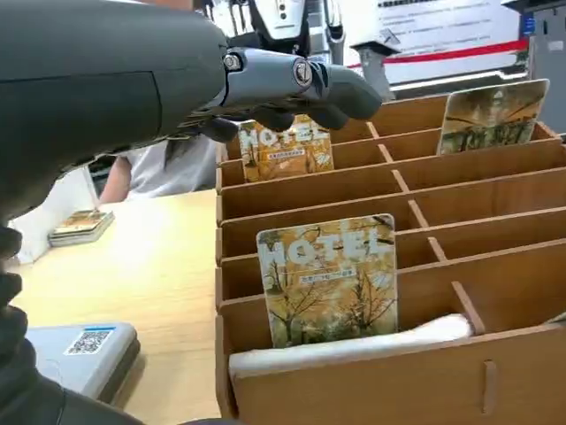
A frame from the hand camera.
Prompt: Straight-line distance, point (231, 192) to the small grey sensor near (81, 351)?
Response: 0.134 meters

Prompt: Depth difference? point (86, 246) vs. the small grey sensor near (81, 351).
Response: 0.239 meters

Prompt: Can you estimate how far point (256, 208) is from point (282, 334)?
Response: 0.082 meters

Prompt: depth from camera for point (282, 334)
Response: 0.158 meters

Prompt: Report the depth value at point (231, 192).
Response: 0.216 meters

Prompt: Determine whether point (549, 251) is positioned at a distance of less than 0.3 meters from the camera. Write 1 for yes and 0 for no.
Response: 1

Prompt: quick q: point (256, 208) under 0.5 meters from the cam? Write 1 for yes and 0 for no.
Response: 1

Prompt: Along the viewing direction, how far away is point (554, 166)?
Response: 0.217 meters

